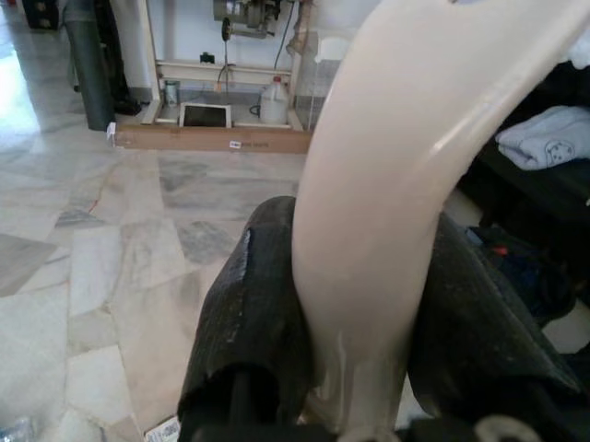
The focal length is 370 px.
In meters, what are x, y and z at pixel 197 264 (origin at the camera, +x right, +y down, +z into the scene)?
(-0.284, 0.145, 1.099)

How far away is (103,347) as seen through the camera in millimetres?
856

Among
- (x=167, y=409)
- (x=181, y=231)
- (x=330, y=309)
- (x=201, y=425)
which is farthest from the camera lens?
(x=181, y=231)

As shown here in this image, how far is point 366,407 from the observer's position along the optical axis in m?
0.067

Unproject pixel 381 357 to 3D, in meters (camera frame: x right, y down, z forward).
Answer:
(0.015, 0.025, 0.065)

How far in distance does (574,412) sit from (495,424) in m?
0.014

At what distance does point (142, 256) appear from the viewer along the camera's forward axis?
1.100 m

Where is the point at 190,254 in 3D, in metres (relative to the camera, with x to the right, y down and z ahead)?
(-0.314, 0.118, 1.127)

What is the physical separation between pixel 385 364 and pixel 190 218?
125.6 cm

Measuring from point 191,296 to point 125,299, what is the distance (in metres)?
0.164

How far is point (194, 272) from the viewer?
42.26 inches

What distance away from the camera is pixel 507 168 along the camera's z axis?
39.65 inches

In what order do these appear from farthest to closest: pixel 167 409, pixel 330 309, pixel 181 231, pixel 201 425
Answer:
pixel 181 231 > pixel 167 409 > pixel 201 425 > pixel 330 309

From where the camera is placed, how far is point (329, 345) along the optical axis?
0.212 feet

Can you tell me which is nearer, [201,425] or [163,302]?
[201,425]

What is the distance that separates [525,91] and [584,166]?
990 millimetres

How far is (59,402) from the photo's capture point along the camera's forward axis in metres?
0.753

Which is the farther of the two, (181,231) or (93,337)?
(181,231)

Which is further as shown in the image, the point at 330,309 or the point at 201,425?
the point at 201,425

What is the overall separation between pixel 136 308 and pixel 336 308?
39.55 inches

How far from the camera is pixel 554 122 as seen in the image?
0.879 metres

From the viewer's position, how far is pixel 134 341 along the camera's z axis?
2.876 feet
